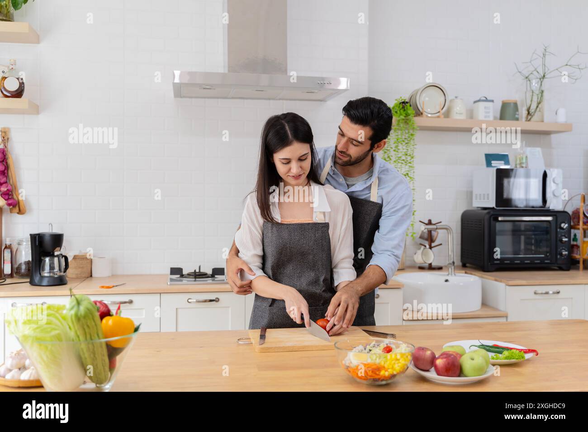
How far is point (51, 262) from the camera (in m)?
3.234
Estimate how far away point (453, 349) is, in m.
1.570
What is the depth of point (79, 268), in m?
3.537
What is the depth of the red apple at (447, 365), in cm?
143.8
